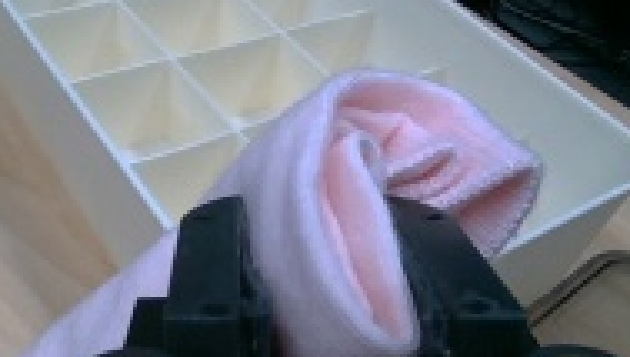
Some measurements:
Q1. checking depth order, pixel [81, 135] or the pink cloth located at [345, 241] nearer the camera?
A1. the pink cloth located at [345, 241]

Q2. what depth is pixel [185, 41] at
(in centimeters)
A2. about 40.4cm

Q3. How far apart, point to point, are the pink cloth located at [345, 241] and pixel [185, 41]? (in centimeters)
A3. about 33.8cm

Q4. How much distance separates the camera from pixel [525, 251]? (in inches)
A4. about 10.0in

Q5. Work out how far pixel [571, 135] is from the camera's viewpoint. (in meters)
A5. about 0.328m

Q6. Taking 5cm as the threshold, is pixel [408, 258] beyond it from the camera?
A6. yes

